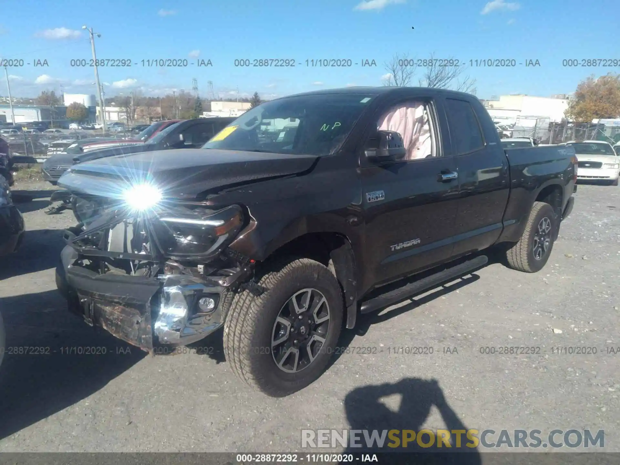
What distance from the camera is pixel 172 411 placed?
3.09 metres

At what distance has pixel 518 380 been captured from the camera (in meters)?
3.55

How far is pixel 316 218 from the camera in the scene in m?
3.06

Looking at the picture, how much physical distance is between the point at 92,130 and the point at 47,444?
152 feet

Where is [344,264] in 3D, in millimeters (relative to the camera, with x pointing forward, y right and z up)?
(3418, 246, -228)

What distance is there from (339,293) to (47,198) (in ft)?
31.8

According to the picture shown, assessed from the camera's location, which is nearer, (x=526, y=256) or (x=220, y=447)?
(x=220, y=447)

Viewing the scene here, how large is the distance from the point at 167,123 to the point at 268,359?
35.5 feet

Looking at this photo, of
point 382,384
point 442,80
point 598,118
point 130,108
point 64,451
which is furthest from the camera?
point 130,108

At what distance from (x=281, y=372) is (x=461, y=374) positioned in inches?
56.3

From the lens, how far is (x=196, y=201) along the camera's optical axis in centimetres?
268

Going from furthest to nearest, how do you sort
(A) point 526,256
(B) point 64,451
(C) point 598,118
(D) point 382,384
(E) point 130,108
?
(E) point 130,108, (C) point 598,118, (A) point 526,256, (D) point 382,384, (B) point 64,451

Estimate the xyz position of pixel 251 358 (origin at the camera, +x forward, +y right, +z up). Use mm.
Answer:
(2895, -354, -763)

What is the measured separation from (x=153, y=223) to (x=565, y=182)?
209 inches

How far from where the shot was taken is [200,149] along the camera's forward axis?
4.02 meters

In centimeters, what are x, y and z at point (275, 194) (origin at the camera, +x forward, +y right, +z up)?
(289, -21, 23)

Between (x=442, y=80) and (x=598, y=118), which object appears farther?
(x=598, y=118)

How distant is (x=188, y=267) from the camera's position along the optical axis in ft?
9.37

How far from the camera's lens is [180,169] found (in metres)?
2.83

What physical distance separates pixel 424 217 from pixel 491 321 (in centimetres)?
142

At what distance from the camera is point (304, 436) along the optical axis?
9.50 feet

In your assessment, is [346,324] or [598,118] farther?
[598,118]

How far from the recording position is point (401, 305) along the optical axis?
4.79 m
